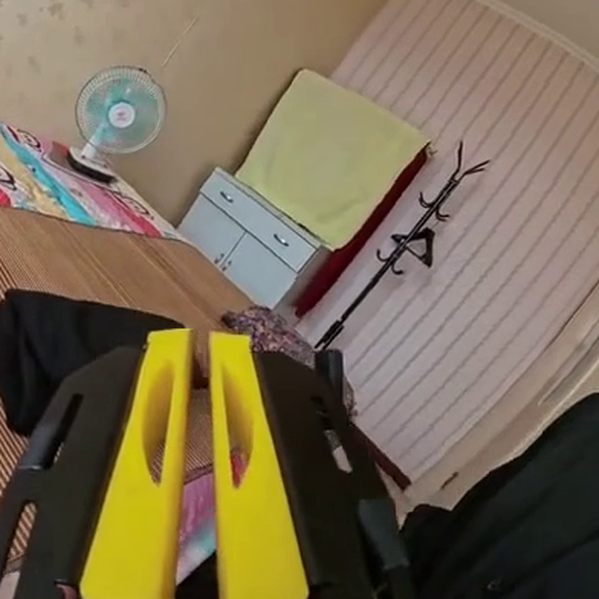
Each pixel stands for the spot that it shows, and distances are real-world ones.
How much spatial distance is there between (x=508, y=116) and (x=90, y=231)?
3.095 meters

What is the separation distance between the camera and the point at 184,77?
2330mm

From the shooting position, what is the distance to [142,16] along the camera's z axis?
6.051ft

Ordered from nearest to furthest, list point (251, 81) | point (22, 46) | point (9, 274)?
point (9, 274), point (22, 46), point (251, 81)

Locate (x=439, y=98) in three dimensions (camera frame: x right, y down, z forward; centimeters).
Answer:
(113.1, -155.2, 314.2)

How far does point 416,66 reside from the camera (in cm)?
319.0

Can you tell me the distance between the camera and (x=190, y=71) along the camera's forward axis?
2335 mm

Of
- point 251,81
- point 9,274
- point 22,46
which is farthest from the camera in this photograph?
point 251,81

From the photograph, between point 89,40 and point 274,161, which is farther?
point 274,161

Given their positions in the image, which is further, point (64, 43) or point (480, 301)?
point (480, 301)

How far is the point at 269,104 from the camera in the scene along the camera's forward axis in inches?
121.97

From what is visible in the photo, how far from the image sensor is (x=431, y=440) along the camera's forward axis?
3158 mm

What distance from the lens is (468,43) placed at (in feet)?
10.123

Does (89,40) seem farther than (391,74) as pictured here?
No

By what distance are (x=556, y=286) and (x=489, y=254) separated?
55.7cm

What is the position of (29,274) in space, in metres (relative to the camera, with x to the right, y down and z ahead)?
(-0.606, -0.070, 0.848)

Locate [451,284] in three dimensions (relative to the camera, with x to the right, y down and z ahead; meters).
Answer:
(1.115, -0.119, 3.100)

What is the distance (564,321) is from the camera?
289.4 centimetres

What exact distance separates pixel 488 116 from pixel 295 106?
146.4 centimetres

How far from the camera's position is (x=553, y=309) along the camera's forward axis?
114.96 inches

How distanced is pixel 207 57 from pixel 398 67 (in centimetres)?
164.9

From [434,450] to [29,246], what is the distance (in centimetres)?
308.1

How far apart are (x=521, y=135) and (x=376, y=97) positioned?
1149 millimetres
